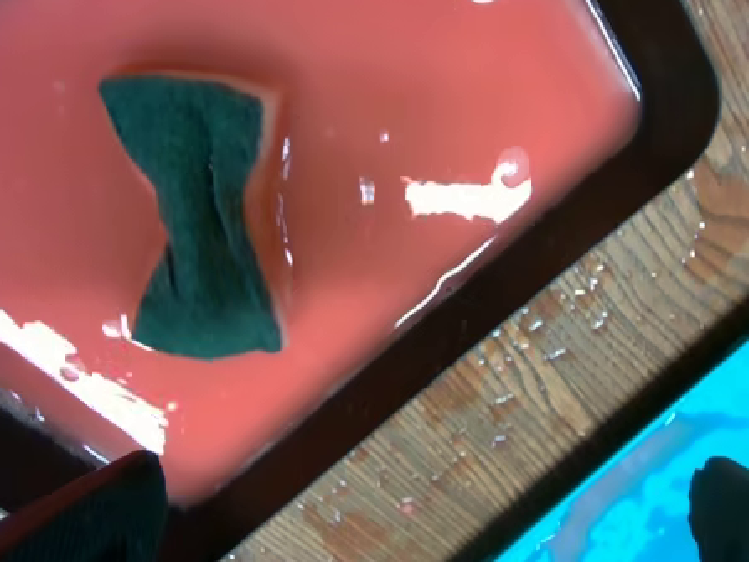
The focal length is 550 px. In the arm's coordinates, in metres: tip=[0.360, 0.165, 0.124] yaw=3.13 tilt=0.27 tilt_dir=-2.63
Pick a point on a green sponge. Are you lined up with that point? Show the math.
Green sponge: at (201, 220)
Going straight down, the gripper lands at: (350, 276)
Gap right in the picture ≈ -0.047 m
Gap up in the picture ≈ 0.028 m
Picture right, in the arm's axes = (cos(yaw), sin(yaw)) = (cos(3.13), sin(3.13)) = (-1.000, 0.012)
Picture up, in the arm's axes = (-sin(yaw), cos(yaw)) = (-0.012, -1.000)
Move = gap right · picture right + gap up · picture up = -0.047 · (-1.000, 0.012) + 0.028 · (-0.012, -1.000) = (0.047, -0.029) m
Target = tip + move = (0.360, 0.165) + (0.047, -0.029) = (0.407, 0.136) m
Distance to move = √(0.047² + (-0.029)²) = 0.055 m
Lined up (within 0.02 m)? 0.055 ≥ 0.02, so no
